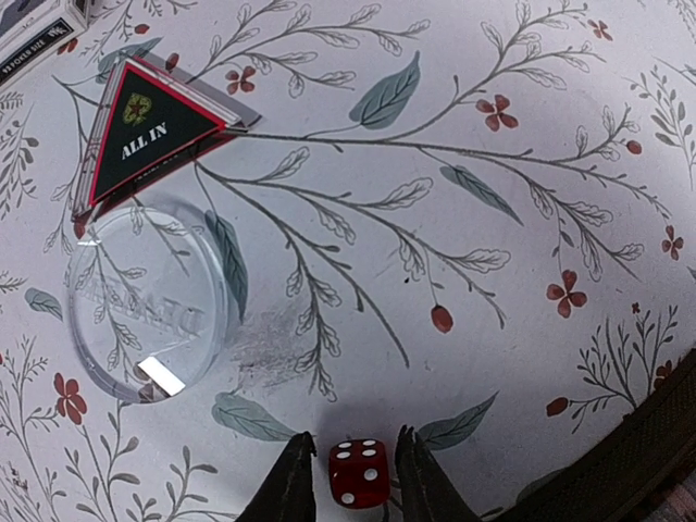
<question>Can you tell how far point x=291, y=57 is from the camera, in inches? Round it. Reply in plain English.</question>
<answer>Point x=291, y=57 sits 4in from the camera.</answer>
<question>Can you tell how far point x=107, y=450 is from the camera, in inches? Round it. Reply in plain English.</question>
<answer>Point x=107, y=450 sits 4in from the camera.</answer>
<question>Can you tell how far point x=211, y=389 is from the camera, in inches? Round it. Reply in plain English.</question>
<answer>Point x=211, y=389 sits 4in from the camera.</answer>
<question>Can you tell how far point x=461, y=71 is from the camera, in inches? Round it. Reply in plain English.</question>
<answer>Point x=461, y=71 sits 4in from the camera.</answer>
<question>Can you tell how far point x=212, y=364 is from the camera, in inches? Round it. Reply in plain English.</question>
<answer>Point x=212, y=364 sits 4in from the camera.</answer>
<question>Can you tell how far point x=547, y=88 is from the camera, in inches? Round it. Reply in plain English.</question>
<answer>Point x=547, y=88 sits 4in from the camera.</answer>
